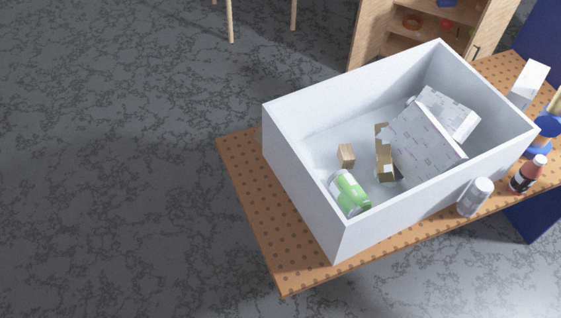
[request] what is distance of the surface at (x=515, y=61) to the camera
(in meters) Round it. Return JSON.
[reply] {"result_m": 1.6}
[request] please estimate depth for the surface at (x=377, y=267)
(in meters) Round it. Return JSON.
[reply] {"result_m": 1.8}
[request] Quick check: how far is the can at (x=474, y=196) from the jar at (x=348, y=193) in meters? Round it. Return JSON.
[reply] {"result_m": 0.3}
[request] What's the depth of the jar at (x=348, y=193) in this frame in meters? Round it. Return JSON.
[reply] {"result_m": 1.2}
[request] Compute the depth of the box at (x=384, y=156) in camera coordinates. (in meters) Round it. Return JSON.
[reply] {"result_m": 1.2}
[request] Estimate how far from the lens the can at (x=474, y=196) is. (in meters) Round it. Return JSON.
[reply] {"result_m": 1.2}
